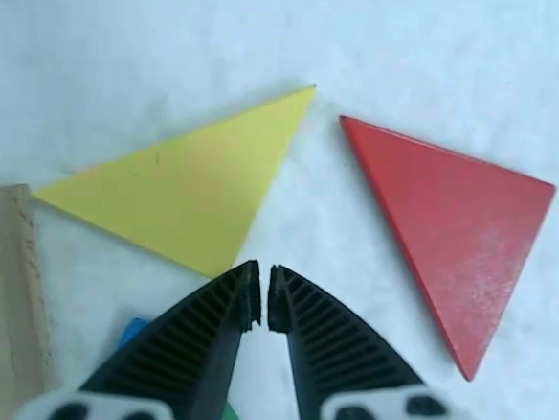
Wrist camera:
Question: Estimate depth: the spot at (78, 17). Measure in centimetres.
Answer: Roughly 13.8 centimetres.

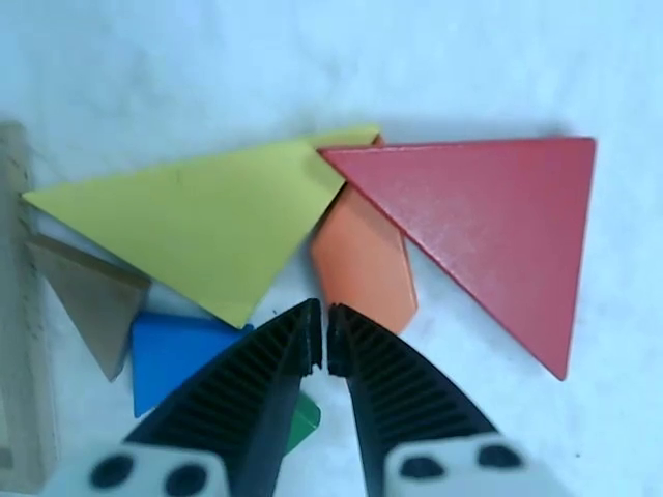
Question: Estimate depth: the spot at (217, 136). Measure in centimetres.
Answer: Roughly 12.7 centimetres.

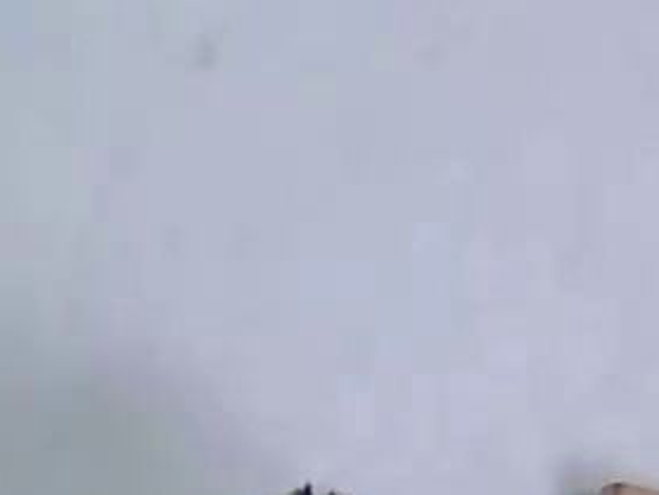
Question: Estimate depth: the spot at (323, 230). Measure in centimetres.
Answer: Roughly 16.6 centimetres.

